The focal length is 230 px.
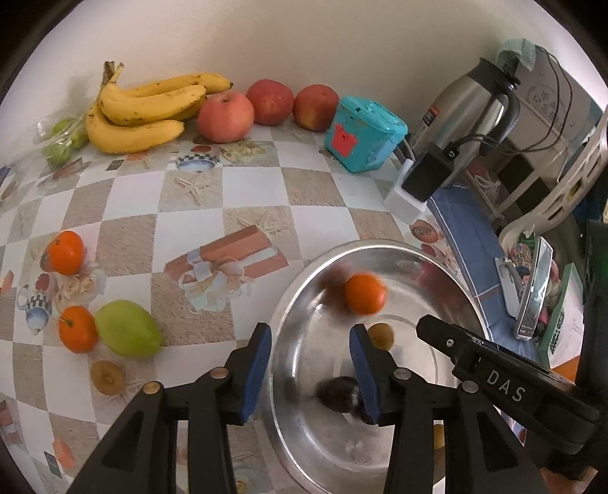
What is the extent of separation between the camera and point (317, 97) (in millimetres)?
279

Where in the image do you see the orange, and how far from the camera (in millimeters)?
[364, 294], 182 millimeters

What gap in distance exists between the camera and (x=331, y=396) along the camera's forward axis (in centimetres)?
14.5

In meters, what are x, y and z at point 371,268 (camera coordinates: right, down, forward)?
(0.058, 0.001, 0.208)

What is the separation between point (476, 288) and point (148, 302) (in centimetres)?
38.3

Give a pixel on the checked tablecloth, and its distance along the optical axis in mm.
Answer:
(243, 197), 221 mm

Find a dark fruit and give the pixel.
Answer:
(338, 393)

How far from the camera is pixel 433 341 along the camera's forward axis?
0.139 m

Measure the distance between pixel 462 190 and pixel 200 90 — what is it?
50.9cm

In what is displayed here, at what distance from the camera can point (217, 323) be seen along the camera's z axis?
0.537ft

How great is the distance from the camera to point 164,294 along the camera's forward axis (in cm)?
16.0

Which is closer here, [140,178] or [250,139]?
[140,178]

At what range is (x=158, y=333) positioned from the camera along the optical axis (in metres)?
0.127

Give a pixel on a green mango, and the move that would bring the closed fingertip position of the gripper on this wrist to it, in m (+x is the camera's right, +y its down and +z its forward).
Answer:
(127, 332), offset (-0.115, 0.007, -0.018)

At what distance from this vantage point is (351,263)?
19.4 centimetres

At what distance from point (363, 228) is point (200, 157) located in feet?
0.681

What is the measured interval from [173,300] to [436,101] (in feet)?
1.566

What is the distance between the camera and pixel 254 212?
217 mm

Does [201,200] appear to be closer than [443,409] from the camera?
No

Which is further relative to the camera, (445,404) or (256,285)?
(256,285)

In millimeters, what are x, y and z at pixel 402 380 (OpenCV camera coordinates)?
(34, 41, 73)

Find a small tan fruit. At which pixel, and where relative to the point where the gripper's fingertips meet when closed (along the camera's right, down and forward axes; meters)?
(380, 336), offset (0.059, 0.020, 0.045)
